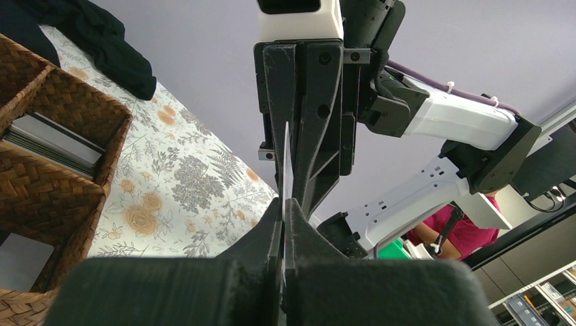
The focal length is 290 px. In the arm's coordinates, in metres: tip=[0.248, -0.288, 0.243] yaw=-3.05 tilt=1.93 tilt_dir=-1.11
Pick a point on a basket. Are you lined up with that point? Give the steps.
Basket: at (53, 200)
Going straight down, the gripper lands: below the picture
Offset right in the picture ~ -0.114 m
Offset up in the picture ~ 0.096 m
Picture right, in the arm's axes = (cos(yaw), sin(yaw)) = (cos(-3.05), sin(-3.05)) = (-0.996, -0.091)
Picture up, in the arm's axes = (-sin(yaw), cos(yaw)) = (0.091, -0.996)
Move = offset right * picture right + offset up * picture up = -0.114 * (-0.996, -0.091) + 0.096 * (0.091, -0.996) = (0.122, -0.085) m
New position = tip + move = (0.248, -0.288) + (0.122, -0.085) = (0.370, -0.373) m
Distance to move = sqrt(0.122**2 + (-0.085)**2) = 0.149 m
Lined up (within 0.02 m)? 0.149 >= 0.02, so no
